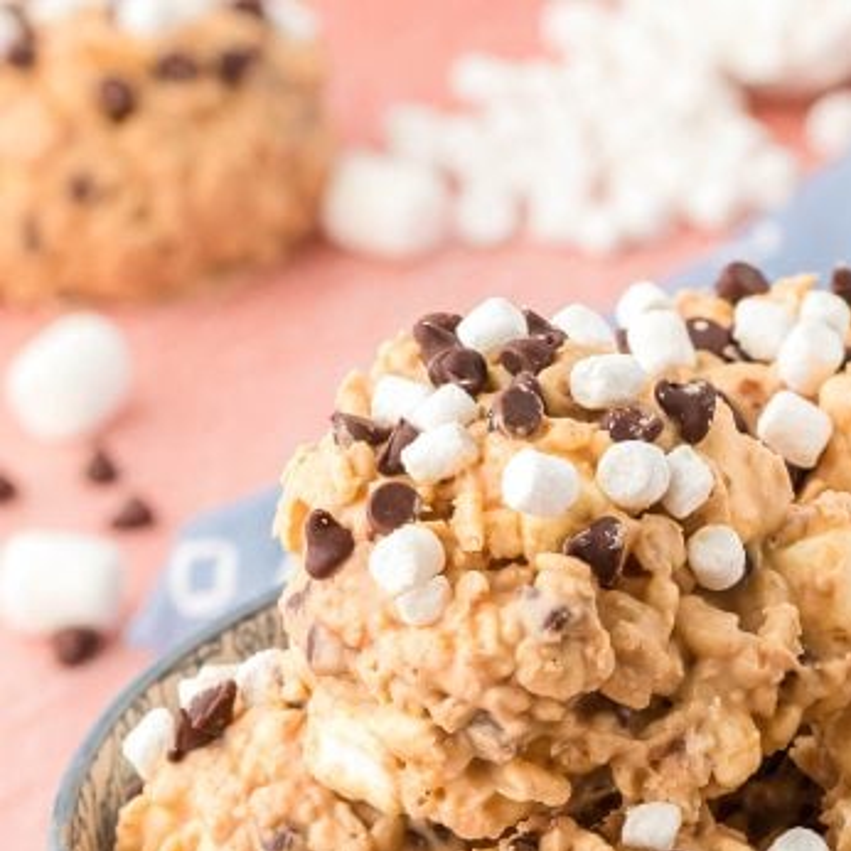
The width across the white marshmallow on table at (384, 205) works out to 1.3 centimetres.
